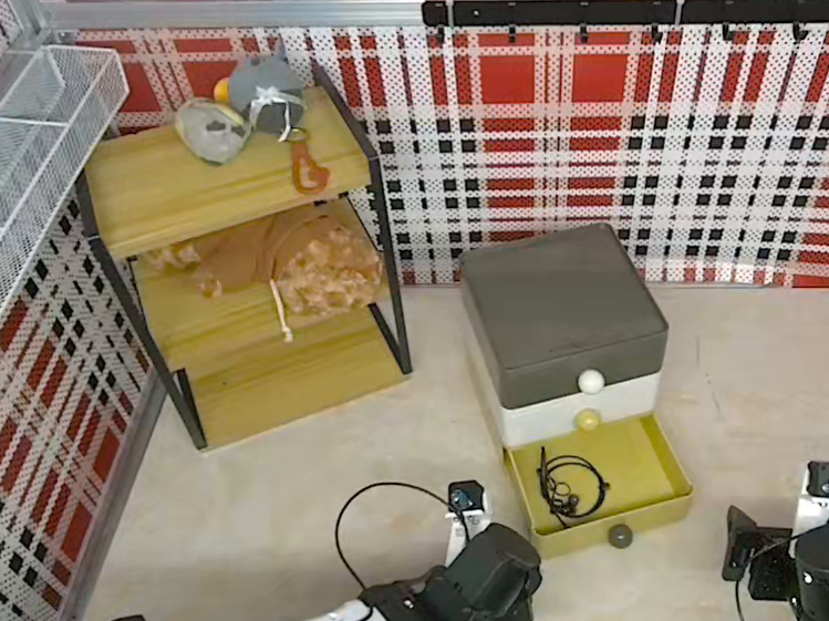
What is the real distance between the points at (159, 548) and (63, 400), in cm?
21.7
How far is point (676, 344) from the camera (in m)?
0.957
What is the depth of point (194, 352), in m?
0.949
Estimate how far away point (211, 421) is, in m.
1.082
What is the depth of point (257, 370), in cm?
113.6
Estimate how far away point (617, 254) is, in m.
1.002
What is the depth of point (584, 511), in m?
0.990
